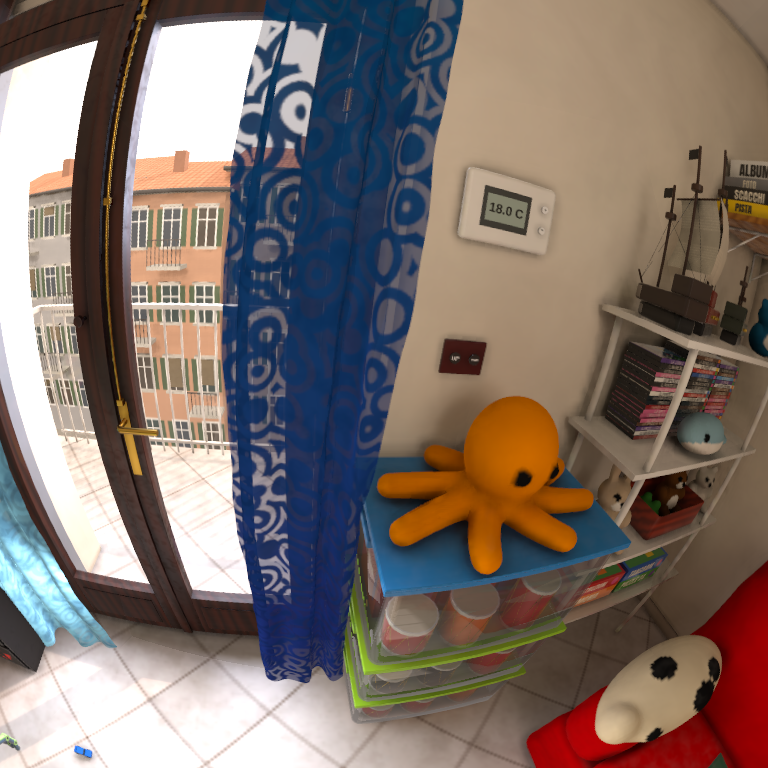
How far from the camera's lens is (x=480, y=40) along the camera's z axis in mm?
558

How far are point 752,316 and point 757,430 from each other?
493 mm

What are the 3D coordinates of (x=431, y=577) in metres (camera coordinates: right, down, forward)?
(0.082, 0.334, 0.582)

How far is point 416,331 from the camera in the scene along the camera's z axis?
824 millimetres

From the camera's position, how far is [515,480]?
633mm

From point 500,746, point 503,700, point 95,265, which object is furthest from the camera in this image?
point 503,700

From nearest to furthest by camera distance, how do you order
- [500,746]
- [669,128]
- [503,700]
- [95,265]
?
1. [95,265]
2. [669,128]
3. [500,746]
4. [503,700]

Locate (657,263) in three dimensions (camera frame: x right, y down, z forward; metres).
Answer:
(0.817, -0.360, 0.865)

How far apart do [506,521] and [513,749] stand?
1112mm

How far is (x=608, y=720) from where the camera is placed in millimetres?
504

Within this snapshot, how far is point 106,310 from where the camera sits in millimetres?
661

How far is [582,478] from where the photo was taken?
115.9 centimetres

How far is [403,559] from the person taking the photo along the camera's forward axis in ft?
2.020

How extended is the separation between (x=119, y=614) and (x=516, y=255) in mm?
1917

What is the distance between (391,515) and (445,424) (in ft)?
1.014

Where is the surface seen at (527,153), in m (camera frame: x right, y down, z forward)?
(0.325, -0.522, 0.690)

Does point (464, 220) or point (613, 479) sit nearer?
point (464, 220)

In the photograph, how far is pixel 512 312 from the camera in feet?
2.781

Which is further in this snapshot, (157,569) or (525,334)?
(157,569)

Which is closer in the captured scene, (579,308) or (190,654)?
(579,308)

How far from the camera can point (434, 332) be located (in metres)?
0.833

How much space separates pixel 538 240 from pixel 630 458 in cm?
59.0

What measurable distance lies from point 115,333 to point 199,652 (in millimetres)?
1267
